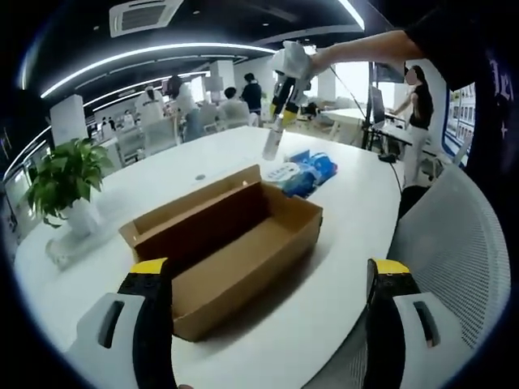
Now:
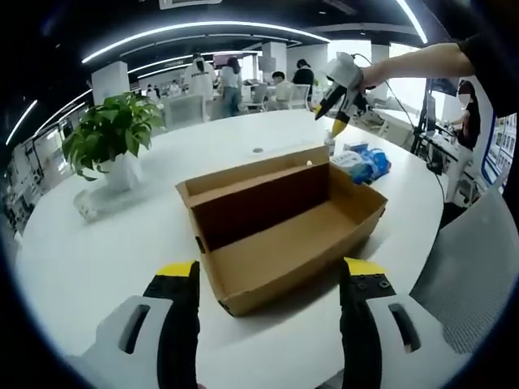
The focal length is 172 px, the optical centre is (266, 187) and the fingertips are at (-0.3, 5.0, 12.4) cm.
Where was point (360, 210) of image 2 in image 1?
[298, 221]
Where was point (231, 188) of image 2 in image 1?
[174, 220]
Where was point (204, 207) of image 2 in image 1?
[148, 244]
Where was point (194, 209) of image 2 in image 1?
[137, 248]
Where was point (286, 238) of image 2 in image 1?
[230, 259]
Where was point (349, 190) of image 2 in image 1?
[284, 204]
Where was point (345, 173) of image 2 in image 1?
[277, 189]
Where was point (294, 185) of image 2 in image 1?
[232, 207]
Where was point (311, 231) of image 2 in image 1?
[252, 248]
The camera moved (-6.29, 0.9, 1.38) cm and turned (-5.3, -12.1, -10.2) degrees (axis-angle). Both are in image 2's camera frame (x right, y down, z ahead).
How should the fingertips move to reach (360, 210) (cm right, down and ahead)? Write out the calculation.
Match in image 1: (298, 221)
Lens distortion: too large to triangulate
Depth by eye: about 30.5 cm
Right of the camera: about 18.7 cm
Down from the camera: about 4.5 cm
Offset = (right, down, depth) - fingertips = (18.7, 4.5, 30.5) - (-0.3, 5.0, 12.4) = (19.0, -0.5, 18.1) cm
Would the fingertips close on that exact spot? no
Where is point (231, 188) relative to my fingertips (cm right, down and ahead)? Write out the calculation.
Match in image 1: (174, 220)
Lens distortion: too large to triangulate
Depth by eye: about 37.6 cm
Right of the camera: about -7.8 cm
Down from the camera: about 0.1 cm
Offset = (right, down, depth) - fingertips = (-7.8, 0.1, 37.6) - (-0.3, 5.0, 12.4) = (-7.5, -4.9, 25.2) cm
Would the fingertips close on that exact spot? no
